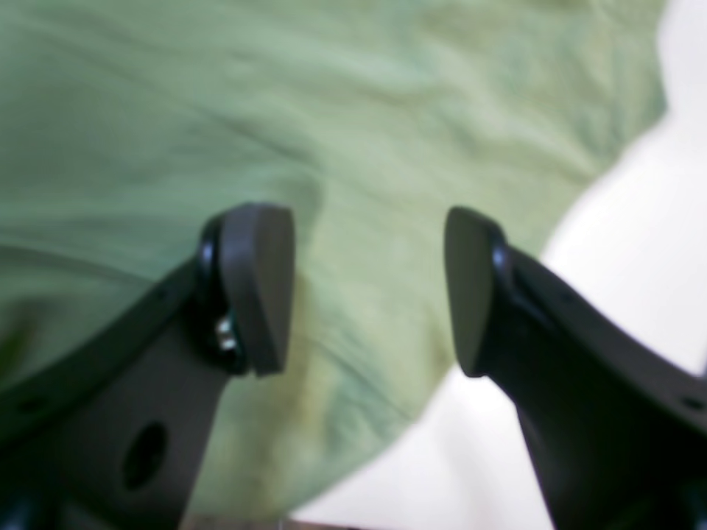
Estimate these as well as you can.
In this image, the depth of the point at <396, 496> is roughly 17.0 centimeters.
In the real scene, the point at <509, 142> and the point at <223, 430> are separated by 15.7 centimeters, point to point.
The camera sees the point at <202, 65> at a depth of 12.7 centimeters.
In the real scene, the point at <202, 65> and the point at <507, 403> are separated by 18.1 centimeters, point to point.
